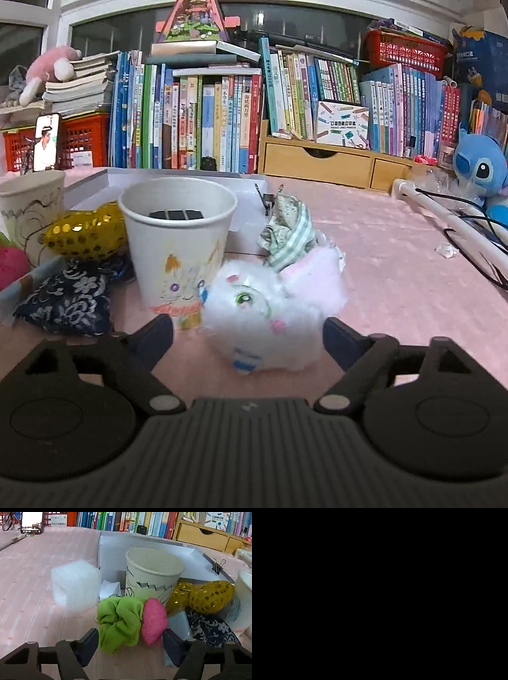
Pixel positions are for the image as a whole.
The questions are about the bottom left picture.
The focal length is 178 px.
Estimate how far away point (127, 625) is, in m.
0.132
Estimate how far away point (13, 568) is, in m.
0.294
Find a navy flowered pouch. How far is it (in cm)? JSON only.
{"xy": [211, 629], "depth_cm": 21.0}
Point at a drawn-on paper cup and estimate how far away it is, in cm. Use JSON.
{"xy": [152, 575], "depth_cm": 18.8}
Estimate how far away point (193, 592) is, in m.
0.236
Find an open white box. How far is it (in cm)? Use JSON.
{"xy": [113, 554], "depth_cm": 41.5}
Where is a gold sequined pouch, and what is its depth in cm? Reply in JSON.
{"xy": [209, 596], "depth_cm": 21.0}
